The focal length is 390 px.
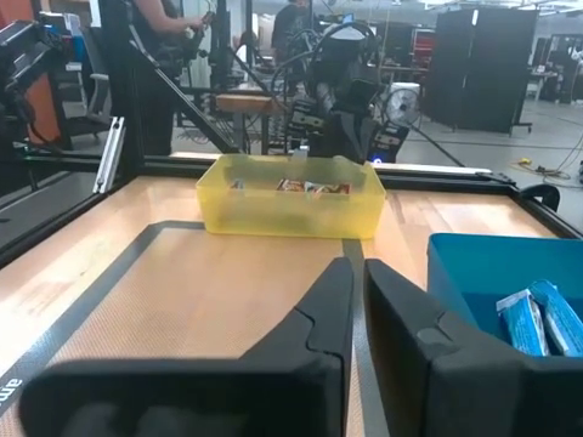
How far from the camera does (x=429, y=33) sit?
15.502 feet

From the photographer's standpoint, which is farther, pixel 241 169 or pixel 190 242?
pixel 241 169

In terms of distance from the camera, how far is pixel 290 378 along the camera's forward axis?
34mm

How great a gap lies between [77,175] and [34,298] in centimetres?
39.7

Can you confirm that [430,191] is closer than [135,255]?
No

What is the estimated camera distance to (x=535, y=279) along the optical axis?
1.335ft

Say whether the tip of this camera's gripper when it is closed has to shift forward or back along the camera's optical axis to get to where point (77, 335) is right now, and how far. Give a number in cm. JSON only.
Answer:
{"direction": "forward", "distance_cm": 24.6}

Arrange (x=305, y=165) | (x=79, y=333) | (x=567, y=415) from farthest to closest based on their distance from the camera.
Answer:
1. (x=305, y=165)
2. (x=79, y=333)
3. (x=567, y=415)

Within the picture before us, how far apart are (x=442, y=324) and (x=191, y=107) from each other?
715 mm

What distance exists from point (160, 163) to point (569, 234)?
0.71 m

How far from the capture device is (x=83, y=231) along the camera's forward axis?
542 mm

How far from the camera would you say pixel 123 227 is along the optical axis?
0.56 m

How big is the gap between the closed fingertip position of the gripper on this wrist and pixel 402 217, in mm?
532

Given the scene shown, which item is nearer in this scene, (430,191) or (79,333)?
(79,333)

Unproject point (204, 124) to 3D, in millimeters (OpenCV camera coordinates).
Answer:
(-155, -170, 721)

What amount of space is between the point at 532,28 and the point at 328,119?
4946 mm

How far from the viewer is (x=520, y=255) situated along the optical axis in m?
0.40

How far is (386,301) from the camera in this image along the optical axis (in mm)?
80

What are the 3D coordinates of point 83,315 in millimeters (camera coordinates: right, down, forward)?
(-193, 90, 380)

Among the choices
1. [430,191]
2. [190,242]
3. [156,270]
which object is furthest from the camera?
[430,191]

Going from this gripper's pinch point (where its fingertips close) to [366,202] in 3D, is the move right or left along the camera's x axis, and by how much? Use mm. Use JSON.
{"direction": "right", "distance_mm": 81}

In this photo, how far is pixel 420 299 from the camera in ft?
0.26

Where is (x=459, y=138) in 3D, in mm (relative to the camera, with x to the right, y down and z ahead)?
(2114, -999, 4763)

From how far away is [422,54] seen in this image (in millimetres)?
4808

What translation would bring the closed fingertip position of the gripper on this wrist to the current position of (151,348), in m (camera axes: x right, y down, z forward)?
(-0.137, 0.092, 0.232)

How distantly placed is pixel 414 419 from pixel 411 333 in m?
0.01

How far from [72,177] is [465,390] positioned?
2.622 feet
